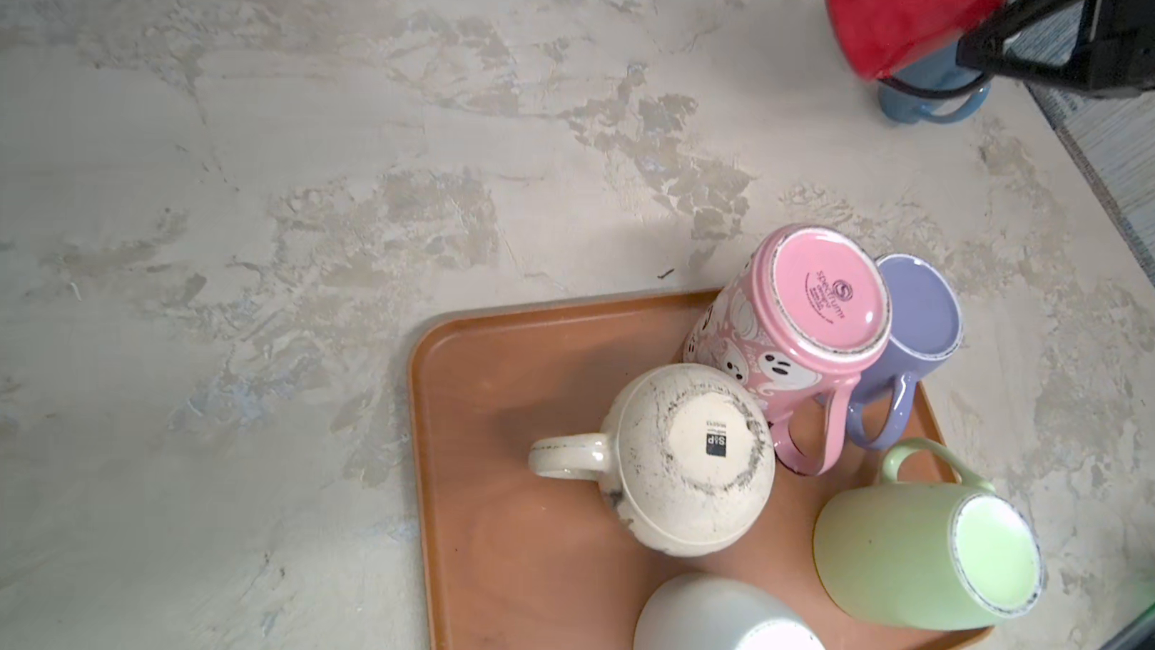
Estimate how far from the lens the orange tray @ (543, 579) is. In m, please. approx. 0.285 m
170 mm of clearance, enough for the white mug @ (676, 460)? yes
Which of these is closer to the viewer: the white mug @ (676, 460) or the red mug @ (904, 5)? the white mug
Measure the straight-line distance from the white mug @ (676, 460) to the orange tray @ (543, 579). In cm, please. approx. 11.8 cm
